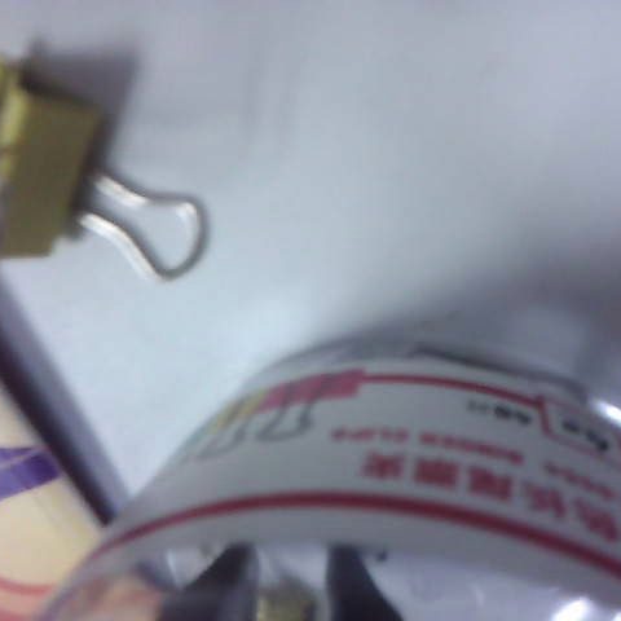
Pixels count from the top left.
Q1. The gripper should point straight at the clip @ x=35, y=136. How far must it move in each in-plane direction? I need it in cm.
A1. 3.3 to the left; 6.1 up

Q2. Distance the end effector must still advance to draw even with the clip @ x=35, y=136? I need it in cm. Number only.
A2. 1.6

